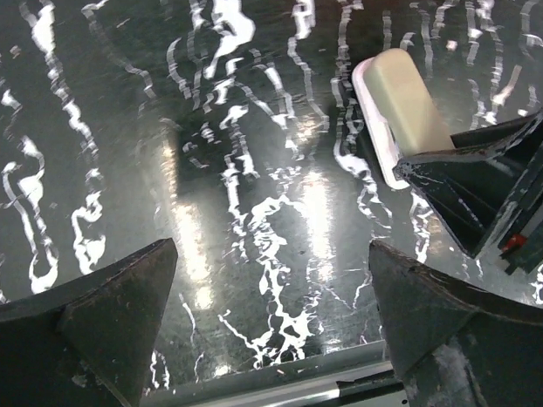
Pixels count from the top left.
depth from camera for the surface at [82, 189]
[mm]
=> 254 millimeters
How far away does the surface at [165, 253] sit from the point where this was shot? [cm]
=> 13.8 centimeters
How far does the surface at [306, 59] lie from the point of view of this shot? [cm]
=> 25.5 centimeters
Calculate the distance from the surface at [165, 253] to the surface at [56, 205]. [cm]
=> 16.7 centimeters
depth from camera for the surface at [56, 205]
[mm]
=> 254 millimeters
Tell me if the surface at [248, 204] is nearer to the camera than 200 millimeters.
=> no
